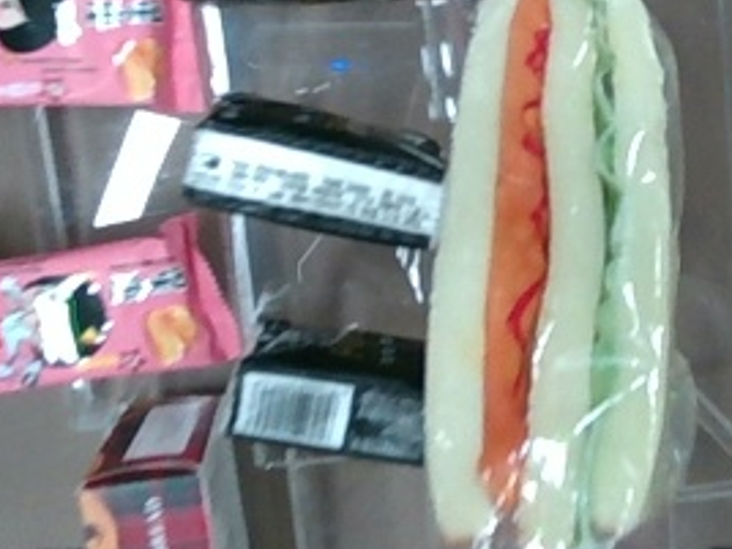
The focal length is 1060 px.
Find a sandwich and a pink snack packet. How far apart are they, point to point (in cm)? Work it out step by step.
Sandwich: pixel (550, 345), depth ≈ 22.3 cm
Pink snack packet: pixel (4, 34), depth ≈ 36.1 cm
Offset across the image ≈ 19.8 cm
Depth offset = 36.1 - 22.3 = 13.8 cm
Total distance = √(offset across the image² + depth offset²) = √(19.8² + 13.8²) = 24.1 cm
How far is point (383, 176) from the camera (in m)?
0.30
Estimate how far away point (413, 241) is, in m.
0.31
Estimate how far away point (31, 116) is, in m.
0.43
